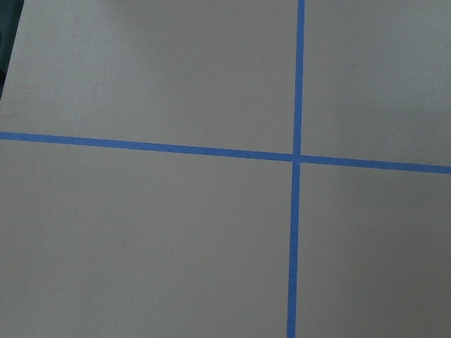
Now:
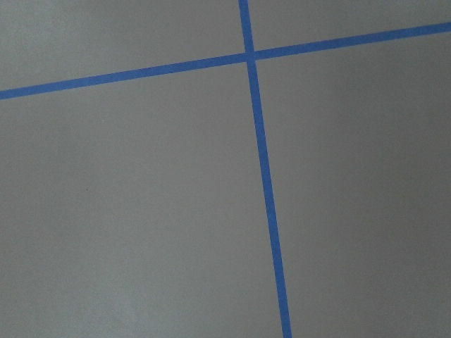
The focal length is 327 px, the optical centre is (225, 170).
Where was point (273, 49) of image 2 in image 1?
[316, 157]
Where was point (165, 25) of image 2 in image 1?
[231, 118]
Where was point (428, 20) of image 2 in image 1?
[444, 162]
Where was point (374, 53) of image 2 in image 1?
[399, 178]
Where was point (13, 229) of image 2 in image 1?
[43, 264]
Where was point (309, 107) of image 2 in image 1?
[339, 211]
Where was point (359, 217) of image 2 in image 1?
[372, 322]
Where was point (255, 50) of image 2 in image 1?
[301, 154]
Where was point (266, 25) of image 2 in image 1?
[313, 137]
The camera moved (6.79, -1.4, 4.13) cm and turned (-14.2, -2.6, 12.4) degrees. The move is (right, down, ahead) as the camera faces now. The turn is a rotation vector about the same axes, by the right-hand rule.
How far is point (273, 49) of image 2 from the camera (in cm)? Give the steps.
In image 1: (316, 157)
Lens distortion: small
Corrected for the turn = (316, 157) rotated by (14.2, 2.6, -12.4) degrees = (323, 50)
Shift in x = 323 - 273 = 50 px
Pixels from centre = 323 - 225 = 98 px
Depth = (focal length · move right - pixels from centre · move ahead) / shift = (327 · 6.79 - 98 · 4.13) / 50 = (2220.33 - 404.74) / 50 = 1815.59 / 50 = 36.3 cm
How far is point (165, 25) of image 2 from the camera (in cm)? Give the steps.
In image 1: (231, 118)
Lens distortion: small
Corrected for the turn = (231, 118) rotated by (14.2, 2.6, -12.4) degrees = (225, 28)
Shift in x = 225 - 165 = 60 px
Pixels from centre = 225 - 225 = 0 px
Depth = (focal length · move right - pixels from centre · move ahead) / shift = (327 · 6.79 - 0 · 4.13) / 60 = (2220.33 - 0) / 60 = 2220.33 / 60 = 37.0 cm
